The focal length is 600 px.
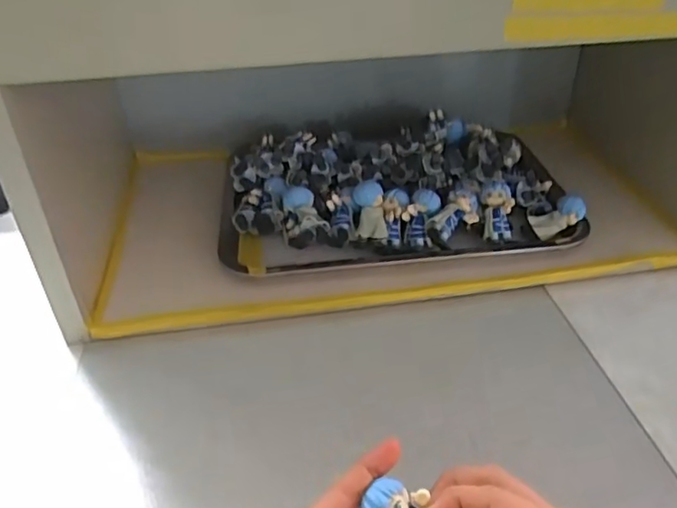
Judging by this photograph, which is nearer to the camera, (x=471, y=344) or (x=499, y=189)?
(x=471, y=344)

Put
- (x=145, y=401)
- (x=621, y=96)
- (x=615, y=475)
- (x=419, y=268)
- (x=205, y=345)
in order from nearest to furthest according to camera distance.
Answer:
(x=615, y=475)
(x=145, y=401)
(x=205, y=345)
(x=419, y=268)
(x=621, y=96)

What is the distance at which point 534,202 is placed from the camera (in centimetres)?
58.3

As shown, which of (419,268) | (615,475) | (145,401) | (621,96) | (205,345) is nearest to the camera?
(615,475)

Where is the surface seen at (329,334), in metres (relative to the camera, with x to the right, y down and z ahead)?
(-0.007, 0.065, 0.489)

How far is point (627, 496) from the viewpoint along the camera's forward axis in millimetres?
368

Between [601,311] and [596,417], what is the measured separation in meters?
0.124

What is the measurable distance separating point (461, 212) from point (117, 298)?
0.309 meters

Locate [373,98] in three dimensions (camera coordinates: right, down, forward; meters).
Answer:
(0.043, -0.187, 0.722)

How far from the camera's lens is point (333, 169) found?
0.595 m

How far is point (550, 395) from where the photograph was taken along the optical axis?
16.91 inches

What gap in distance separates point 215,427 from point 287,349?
0.082m

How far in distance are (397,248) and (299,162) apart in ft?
0.435

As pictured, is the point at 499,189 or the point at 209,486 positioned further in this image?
the point at 499,189

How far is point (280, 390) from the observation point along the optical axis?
44.9 centimetres

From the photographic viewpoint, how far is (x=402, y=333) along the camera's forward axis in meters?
0.486

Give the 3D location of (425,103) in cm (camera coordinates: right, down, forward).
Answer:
(11.2, -19.2, 76.0)

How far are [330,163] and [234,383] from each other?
0.245 metres

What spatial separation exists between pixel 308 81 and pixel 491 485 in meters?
0.537

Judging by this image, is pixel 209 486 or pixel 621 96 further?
pixel 621 96

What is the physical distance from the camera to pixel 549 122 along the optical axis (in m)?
0.774

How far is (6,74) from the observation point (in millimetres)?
393

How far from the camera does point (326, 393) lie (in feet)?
1.456
